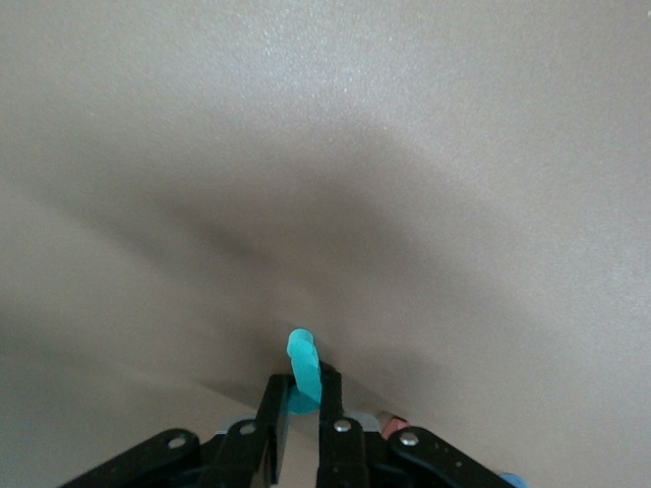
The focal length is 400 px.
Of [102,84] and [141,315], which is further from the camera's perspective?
[141,315]

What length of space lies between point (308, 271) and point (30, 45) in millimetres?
111

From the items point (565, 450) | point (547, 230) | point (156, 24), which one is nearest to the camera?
point (156, 24)

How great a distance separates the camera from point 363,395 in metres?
0.16

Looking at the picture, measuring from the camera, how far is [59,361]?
0.486 feet

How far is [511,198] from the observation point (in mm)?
138

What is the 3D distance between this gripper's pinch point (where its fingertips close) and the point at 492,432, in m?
0.08

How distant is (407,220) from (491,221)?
0.03 metres

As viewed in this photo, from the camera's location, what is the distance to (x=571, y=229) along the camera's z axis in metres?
0.14

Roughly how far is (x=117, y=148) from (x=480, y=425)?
0.574ft

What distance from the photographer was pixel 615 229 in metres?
0.14

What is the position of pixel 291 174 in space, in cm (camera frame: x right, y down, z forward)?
(-1.2, -2.5, 13.2)

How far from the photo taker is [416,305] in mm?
148

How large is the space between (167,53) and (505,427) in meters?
0.19

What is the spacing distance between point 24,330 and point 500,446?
19.6 cm

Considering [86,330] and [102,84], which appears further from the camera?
[86,330]

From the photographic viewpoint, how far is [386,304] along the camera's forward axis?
5.80 inches

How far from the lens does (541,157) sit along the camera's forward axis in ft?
0.44

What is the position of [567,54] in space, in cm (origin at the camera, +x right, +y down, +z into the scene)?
(7.6, -6.2, 12.5)

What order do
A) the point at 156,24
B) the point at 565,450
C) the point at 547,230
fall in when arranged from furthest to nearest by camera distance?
the point at 565,450 → the point at 547,230 → the point at 156,24

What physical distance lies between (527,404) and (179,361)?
0.14 metres

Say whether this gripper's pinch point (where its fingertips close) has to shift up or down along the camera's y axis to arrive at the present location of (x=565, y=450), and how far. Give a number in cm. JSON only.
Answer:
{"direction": "down", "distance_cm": 2.7}

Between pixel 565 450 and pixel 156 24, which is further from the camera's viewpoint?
pixel 565 450

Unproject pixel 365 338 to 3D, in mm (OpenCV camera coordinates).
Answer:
(14, 34, 151)

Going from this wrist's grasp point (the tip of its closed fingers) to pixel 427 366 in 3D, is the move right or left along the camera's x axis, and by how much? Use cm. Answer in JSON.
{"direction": "right", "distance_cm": 5.0}

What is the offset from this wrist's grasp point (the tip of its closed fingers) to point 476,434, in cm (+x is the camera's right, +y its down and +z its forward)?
(7.3, 1.7, 0.2)

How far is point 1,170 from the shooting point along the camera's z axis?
0.13 meters
